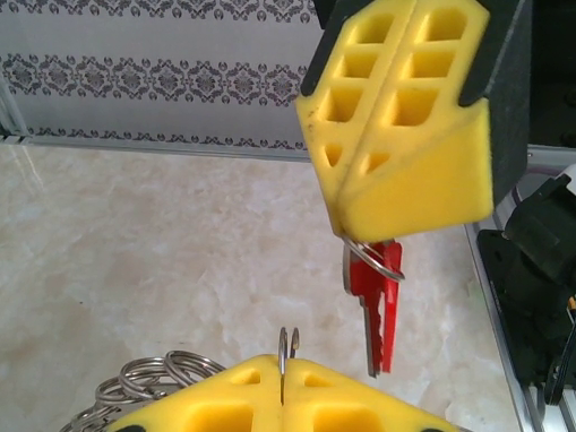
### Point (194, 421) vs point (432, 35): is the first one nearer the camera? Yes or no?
Yes

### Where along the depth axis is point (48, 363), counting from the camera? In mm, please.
About 431 mm

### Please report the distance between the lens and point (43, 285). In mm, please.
About 497 mm

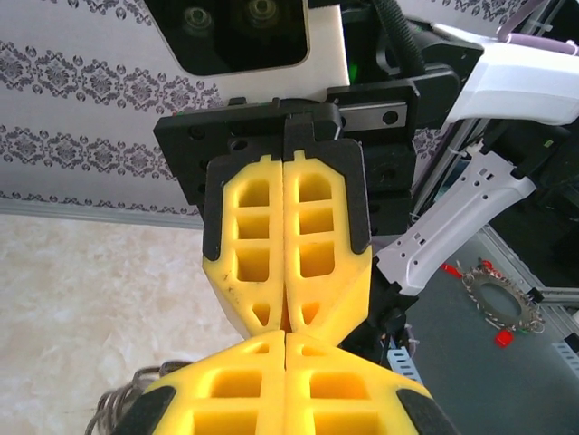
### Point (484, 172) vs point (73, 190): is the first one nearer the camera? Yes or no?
Yes

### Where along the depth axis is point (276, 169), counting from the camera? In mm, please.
About 117 mm

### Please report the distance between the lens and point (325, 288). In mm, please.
About 99 mm

